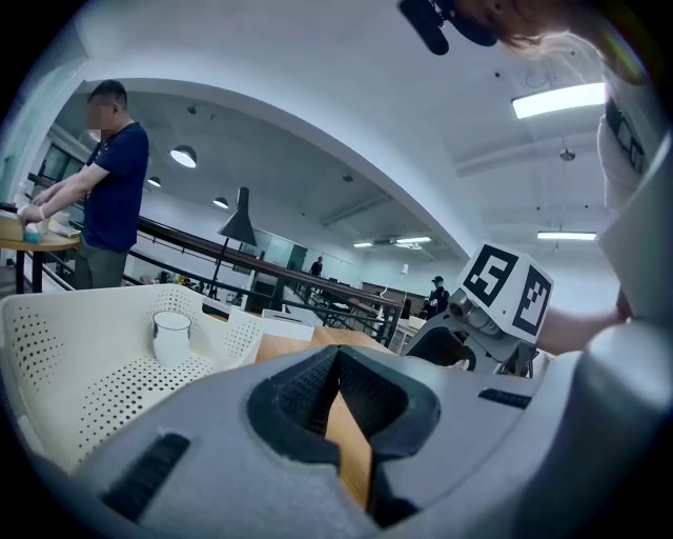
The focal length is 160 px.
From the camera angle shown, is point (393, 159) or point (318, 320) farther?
point (318, 320)

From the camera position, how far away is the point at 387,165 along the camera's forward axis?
1.357 meters

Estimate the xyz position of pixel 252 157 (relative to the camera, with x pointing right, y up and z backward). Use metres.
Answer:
(-2.037, 2.740, -3.161)

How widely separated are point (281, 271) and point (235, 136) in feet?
11.992

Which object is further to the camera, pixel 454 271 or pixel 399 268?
pixel 399 268

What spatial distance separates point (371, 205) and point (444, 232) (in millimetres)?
2567

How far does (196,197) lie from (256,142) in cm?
325.5

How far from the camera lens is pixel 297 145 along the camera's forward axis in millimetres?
2664

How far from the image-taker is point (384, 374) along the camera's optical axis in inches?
2.52

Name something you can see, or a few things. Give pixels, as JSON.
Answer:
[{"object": "basket", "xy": [62, 347]}]

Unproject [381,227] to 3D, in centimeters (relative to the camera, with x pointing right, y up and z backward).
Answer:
(156.0, 140.4, -524.2)

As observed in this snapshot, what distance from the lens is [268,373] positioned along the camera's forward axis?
0.208ft

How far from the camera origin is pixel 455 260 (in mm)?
4209

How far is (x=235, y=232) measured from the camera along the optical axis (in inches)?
17.43

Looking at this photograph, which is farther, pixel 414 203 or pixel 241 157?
pixel 241 157

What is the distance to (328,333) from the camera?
76.7 cm

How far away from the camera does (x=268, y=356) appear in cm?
39.9

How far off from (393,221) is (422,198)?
10.231ft
